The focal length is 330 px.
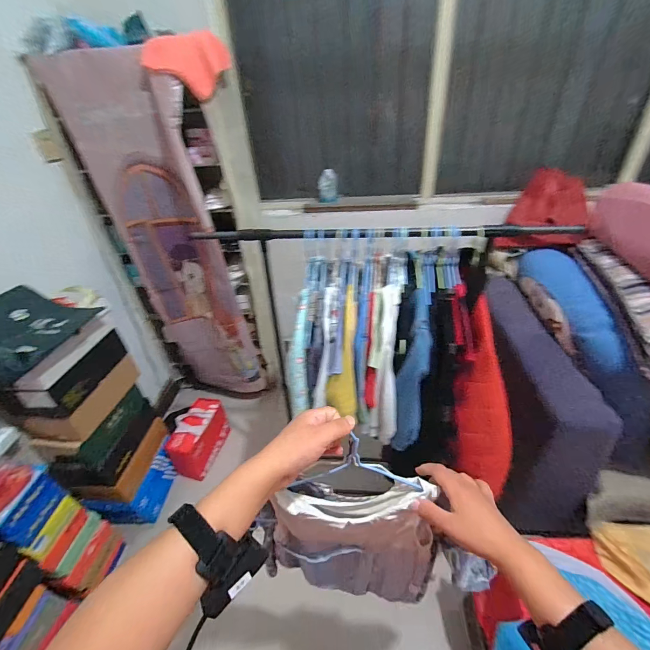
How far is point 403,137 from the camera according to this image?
151.2 centimetres

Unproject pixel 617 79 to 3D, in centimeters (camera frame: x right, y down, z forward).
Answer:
(115.3, -96.6, 130.4)

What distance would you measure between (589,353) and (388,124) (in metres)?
1.24

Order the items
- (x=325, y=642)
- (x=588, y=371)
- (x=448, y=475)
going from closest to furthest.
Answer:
(x=448, y=475), (x=588, y=371), (x=325, y=642)

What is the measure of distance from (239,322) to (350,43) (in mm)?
1299

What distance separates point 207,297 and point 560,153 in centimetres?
175.9

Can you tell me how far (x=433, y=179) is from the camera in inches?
62.61

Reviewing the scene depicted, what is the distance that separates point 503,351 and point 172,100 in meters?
1.41

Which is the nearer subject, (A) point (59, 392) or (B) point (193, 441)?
(A) point (59, 392)

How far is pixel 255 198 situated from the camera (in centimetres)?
155.6

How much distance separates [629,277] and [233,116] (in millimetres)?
1512

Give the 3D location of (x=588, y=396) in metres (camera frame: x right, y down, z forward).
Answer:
(0.797, 0.216, 1.002)

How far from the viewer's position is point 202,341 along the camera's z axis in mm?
1736

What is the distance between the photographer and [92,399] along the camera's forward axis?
114.4 centimetres

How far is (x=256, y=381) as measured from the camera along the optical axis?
5.646ft

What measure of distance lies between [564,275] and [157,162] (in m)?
1.58

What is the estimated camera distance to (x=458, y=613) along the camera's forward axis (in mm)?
1135

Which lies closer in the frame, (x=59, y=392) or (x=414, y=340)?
(x=414, y=340)

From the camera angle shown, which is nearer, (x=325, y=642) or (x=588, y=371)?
(x=588, y=371)

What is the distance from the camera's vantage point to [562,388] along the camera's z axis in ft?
3.50

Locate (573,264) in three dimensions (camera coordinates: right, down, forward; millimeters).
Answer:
(924, -224, 1233)

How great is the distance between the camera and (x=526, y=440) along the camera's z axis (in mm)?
1191

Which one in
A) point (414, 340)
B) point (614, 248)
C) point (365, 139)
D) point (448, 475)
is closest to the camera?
point (448, 475)
